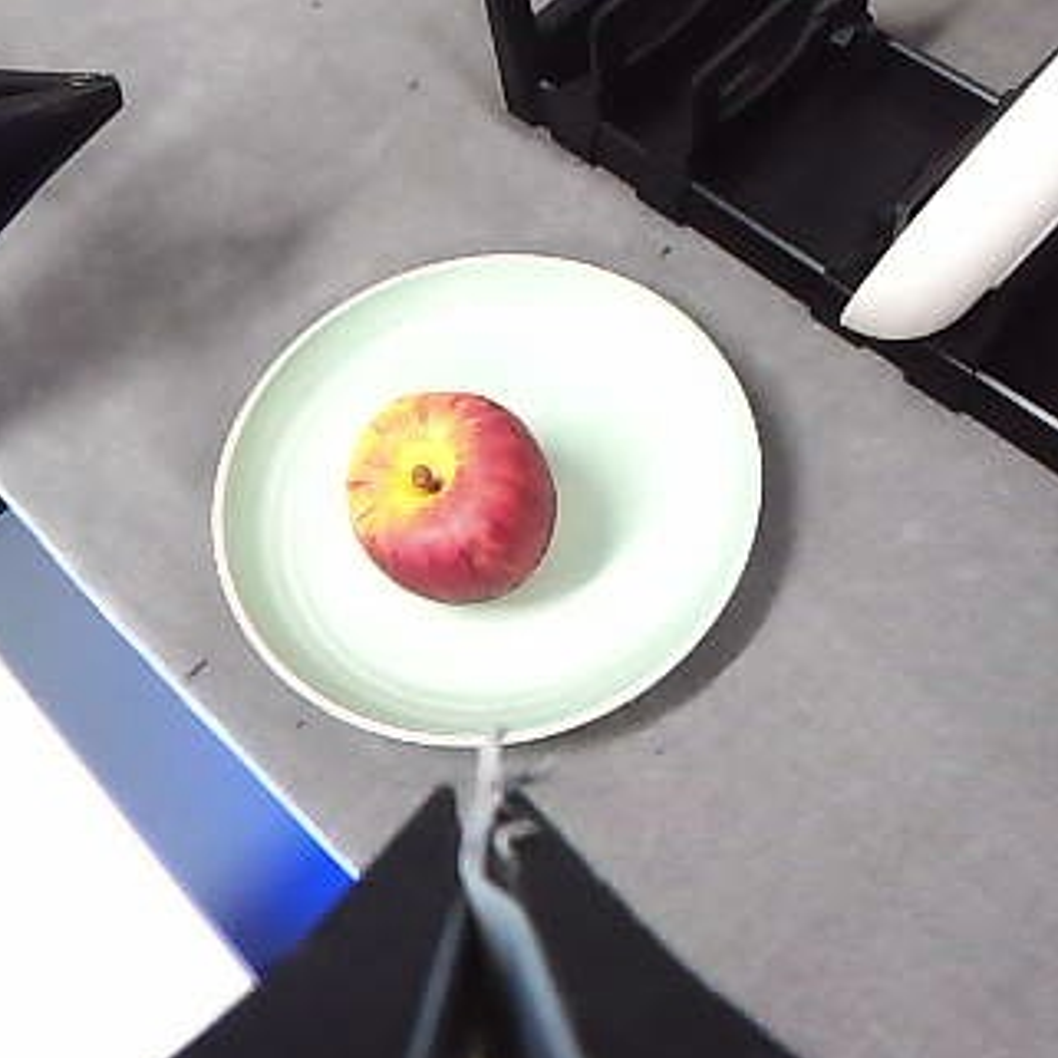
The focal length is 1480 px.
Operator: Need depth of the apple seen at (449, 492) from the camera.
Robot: That's 48.5cm.
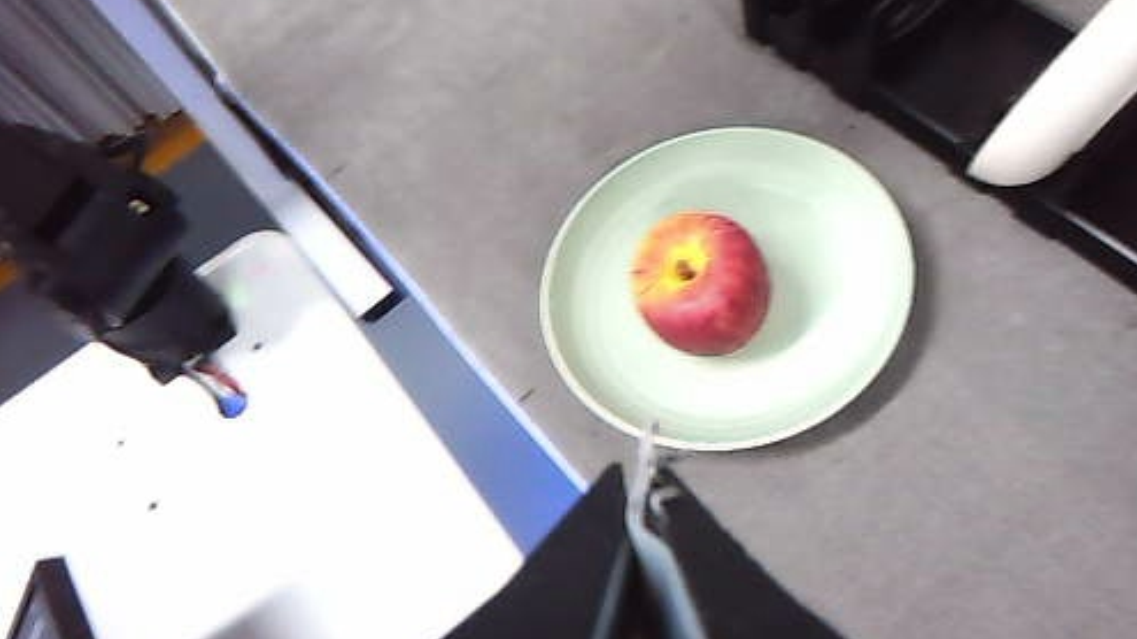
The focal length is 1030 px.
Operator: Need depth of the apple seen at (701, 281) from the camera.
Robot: That's 50.7cm.
